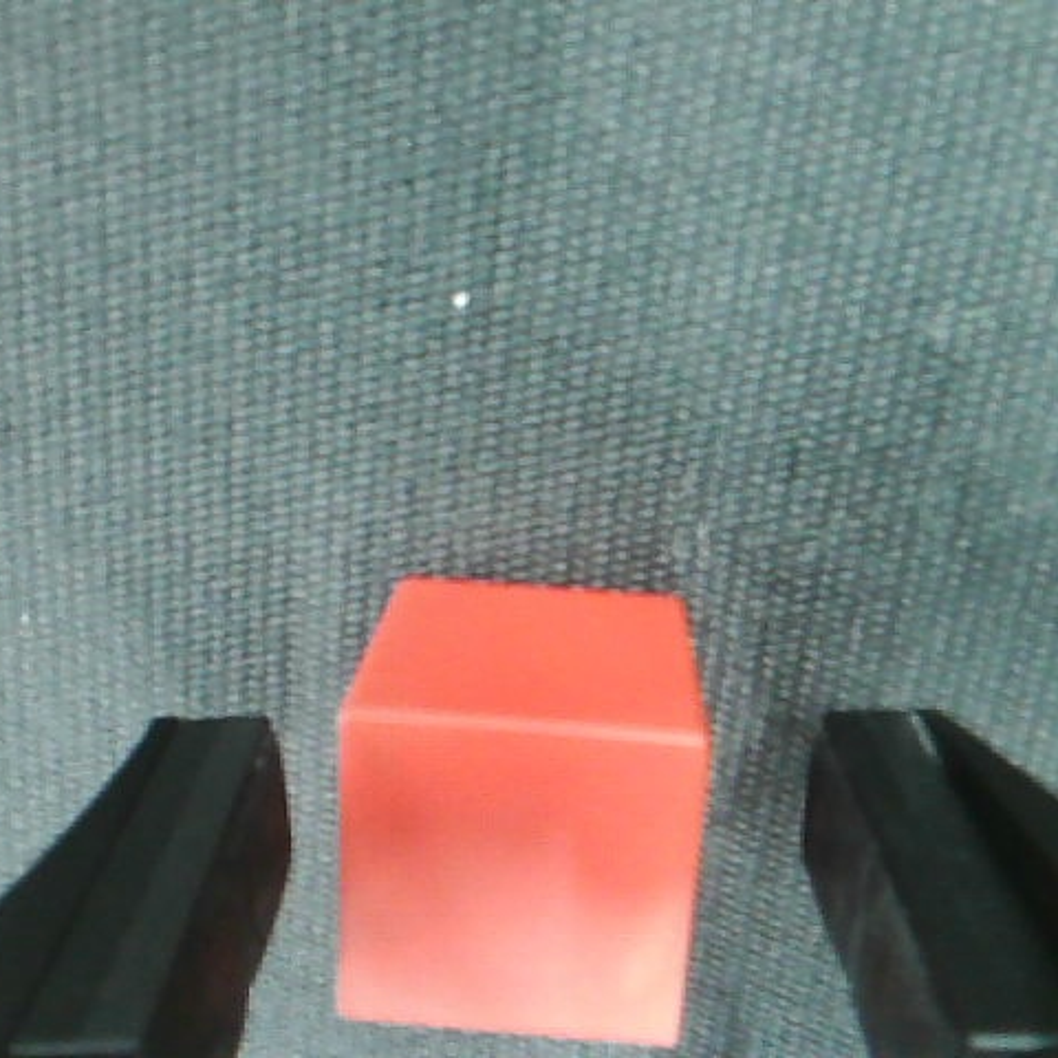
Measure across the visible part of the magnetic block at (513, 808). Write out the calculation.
Actual size ≈ 3.3 cm
Edge pixels: (341, 796), (703, 823)
Size in pixels = √((703 - 341)² + (823 - 796)²) = 363 px
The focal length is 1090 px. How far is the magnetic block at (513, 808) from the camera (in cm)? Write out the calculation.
Depth = focal length × actual size / size in pixels = 1090 × 3.3 / 363 = 9.9 cm
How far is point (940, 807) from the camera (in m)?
0.094
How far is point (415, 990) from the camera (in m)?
0.104
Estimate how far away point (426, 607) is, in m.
0.119
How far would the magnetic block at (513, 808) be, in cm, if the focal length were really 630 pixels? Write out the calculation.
Depth = focal length × actual size / size in pixels = 630 × 3.3 / 363 = 5.7 cm
